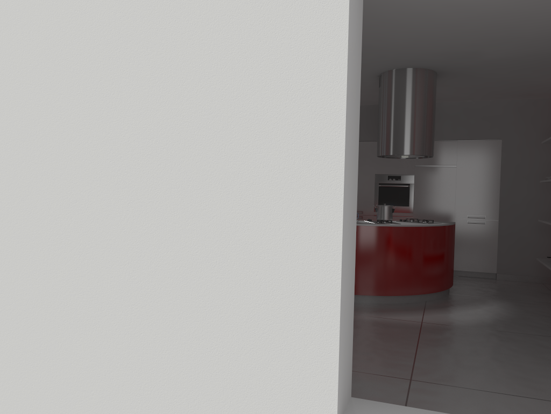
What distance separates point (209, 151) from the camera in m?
2.04

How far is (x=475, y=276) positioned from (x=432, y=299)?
1.96 metres

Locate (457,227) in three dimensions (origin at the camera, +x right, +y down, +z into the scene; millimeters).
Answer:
(2721, 301, 7129)

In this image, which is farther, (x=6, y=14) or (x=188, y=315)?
(x=6, y=14)

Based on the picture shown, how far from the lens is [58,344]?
235 cm

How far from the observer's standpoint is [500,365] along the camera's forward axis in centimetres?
345

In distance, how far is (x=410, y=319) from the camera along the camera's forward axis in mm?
4639

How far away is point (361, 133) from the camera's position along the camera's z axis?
7.58 metres

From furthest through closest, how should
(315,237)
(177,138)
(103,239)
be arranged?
(103,239), (177,138), (315,237)

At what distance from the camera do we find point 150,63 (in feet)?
6.98

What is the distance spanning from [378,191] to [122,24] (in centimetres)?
585

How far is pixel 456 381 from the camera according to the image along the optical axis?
3.13m

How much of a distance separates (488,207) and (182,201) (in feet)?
19.8

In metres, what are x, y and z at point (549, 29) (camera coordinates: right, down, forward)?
(2.26, -1.46, 3.94)

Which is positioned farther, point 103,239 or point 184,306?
point 103,239

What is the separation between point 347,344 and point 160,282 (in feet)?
2.85

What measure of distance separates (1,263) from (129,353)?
2.86 feet

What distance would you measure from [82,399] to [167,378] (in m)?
0.50

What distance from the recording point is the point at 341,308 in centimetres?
188

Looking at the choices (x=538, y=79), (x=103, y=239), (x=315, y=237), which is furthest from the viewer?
(x=538, y=79)

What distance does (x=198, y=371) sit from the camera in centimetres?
209

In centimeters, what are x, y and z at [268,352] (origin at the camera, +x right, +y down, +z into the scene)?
(-3, 60, 197)

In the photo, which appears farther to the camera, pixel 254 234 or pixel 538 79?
pixel 538 79
